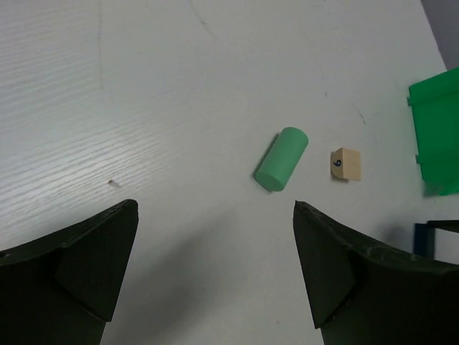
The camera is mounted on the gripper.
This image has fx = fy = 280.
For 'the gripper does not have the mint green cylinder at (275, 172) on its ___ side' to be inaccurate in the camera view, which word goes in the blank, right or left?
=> Right.
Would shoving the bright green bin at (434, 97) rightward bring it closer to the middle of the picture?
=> No.
